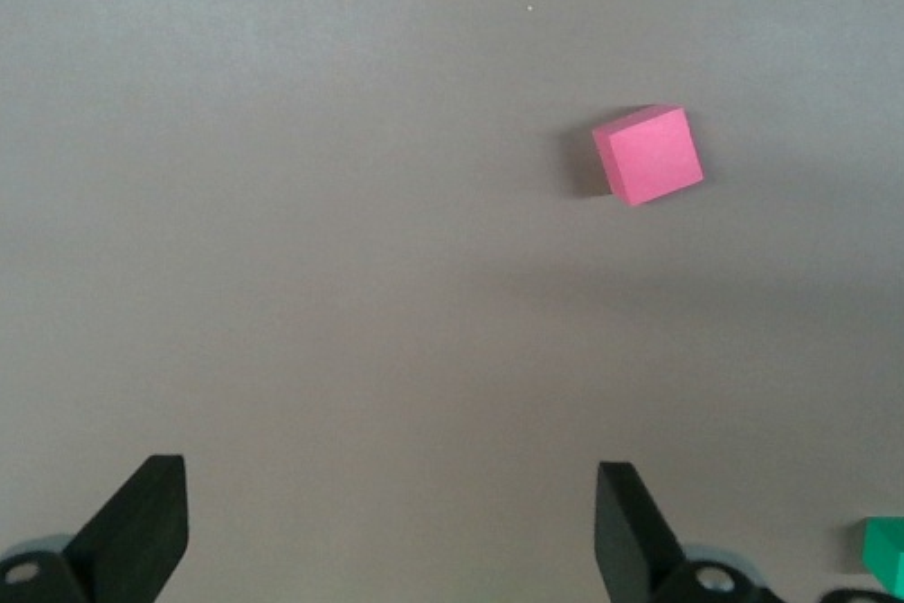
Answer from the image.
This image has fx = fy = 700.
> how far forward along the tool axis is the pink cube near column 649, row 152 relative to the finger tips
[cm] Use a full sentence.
Along where the gripper points, the separation between its tips and the pink cube near column 649, row 152 is 37.6 cm.
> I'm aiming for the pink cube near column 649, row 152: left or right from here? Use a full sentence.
The pink cube near column 649, row 152 is positioned to the gripper's right.
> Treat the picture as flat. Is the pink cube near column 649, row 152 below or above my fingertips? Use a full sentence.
The pink cube near column 649, row 152 appears above the fingertips in the picture.
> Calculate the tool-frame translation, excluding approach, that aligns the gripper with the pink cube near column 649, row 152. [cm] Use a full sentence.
Aligning the claw with the pink cube near column 649, row 152 in the gripper's own frame takes 17.2 cm to the right and 9.4 cm up.
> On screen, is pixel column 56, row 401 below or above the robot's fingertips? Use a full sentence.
Pixel column 56, row 401 appears above the robot's fingertips in the photo.
